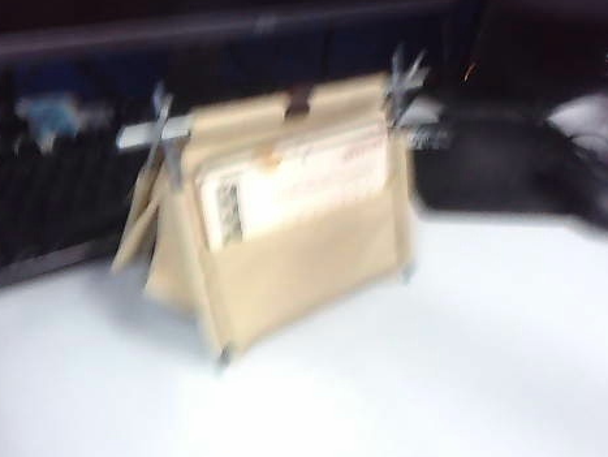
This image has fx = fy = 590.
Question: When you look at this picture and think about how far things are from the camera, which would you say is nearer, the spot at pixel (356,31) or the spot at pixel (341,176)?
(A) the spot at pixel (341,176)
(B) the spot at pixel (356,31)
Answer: (A) the spot at pixel (341,176)

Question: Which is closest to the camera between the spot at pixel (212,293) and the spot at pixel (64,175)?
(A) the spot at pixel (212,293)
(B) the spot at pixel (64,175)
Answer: (A) the spot at pixel (212,293)

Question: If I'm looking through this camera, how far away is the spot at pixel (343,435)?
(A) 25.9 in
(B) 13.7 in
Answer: (B) 13.7 in

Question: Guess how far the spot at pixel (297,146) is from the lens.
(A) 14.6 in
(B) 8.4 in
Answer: (A) 14.6 in

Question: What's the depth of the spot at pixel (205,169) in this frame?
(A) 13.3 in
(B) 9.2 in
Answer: (A) 13.3 in

